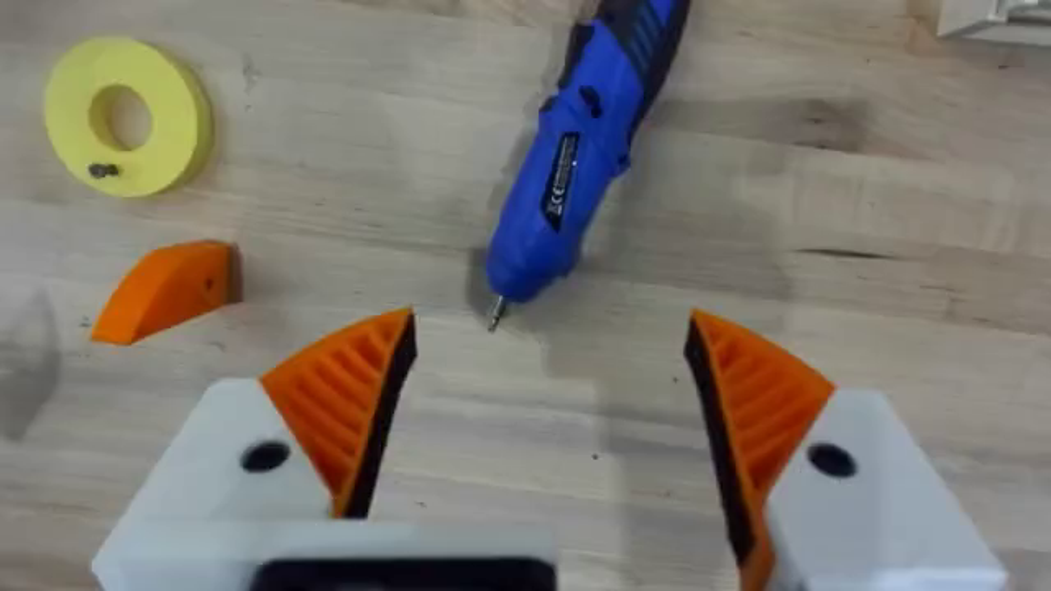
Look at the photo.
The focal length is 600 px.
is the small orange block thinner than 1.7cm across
No
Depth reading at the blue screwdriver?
The range from the camera to the blue screwdriver is 31.2cm.
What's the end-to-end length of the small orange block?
The span of the small orange block along its longest direction is 8.8cm.
